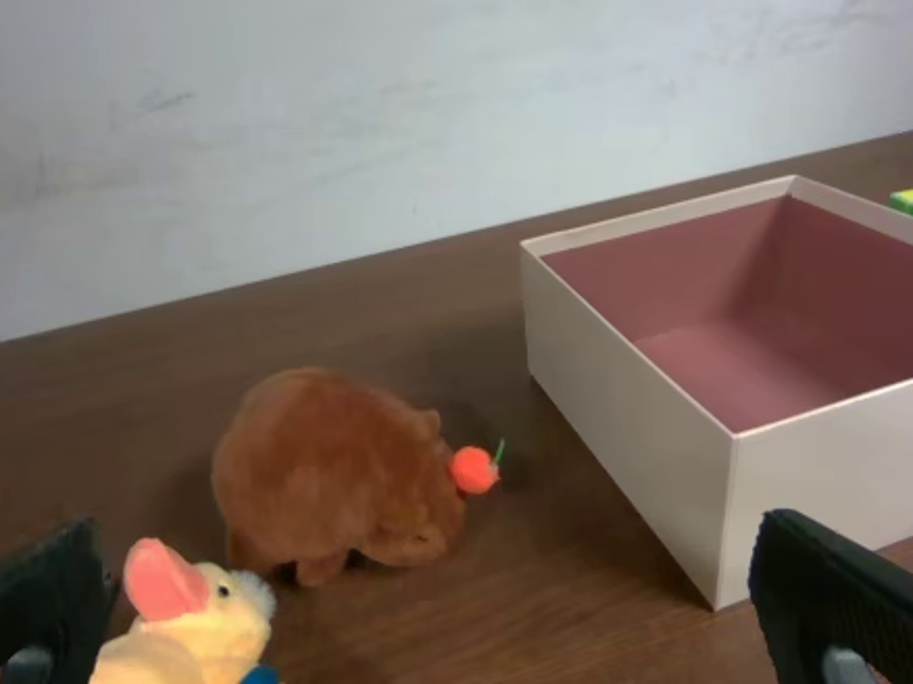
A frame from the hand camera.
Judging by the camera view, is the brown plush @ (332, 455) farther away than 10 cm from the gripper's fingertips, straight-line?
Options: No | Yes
Yes
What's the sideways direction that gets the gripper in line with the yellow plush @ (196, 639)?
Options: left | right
left
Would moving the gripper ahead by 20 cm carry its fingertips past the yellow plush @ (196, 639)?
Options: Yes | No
Yes
